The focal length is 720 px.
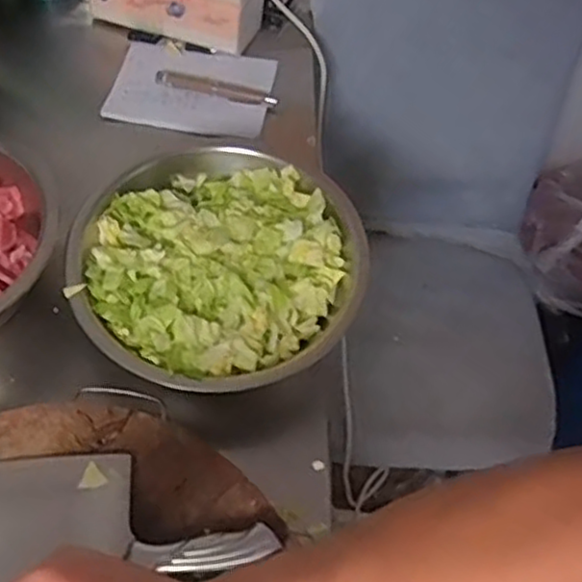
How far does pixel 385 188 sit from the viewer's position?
130.9cm

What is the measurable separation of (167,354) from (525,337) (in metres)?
0.765

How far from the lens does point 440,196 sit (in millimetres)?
1322

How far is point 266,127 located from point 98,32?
1.090ft

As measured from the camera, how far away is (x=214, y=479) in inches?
24.11

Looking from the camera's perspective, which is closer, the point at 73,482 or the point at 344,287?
the point at 73,482

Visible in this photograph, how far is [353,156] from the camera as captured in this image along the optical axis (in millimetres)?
1278

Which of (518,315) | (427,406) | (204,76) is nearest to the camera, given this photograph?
(204,76)

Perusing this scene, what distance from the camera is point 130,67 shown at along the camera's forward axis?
97.2cm

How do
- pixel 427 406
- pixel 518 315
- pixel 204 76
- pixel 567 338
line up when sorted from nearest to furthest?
pixel 204 76
pixel 427 406
pixel 518 315
pixel 567 338

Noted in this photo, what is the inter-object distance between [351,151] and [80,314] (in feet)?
2.358

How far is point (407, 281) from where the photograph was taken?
1.258 m

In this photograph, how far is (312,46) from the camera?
103.5 centimetres

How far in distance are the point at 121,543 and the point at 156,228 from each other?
0.317m

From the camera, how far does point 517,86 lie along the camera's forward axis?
1290 millimetres

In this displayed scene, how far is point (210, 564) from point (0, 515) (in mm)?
174

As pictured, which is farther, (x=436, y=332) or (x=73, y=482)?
(x=436, y=332)

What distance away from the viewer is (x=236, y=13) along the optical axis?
930 mm

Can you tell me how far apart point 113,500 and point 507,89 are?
102.1cm

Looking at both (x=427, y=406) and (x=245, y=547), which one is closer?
(x=245, y=547)

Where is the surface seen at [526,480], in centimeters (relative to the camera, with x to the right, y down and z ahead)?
(11.7, 9.5, 38.9)

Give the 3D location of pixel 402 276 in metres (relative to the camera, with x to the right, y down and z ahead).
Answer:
(0.186, -0.026, 1.264)

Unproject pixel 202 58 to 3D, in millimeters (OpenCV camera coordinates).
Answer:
(-125, -329, 992)
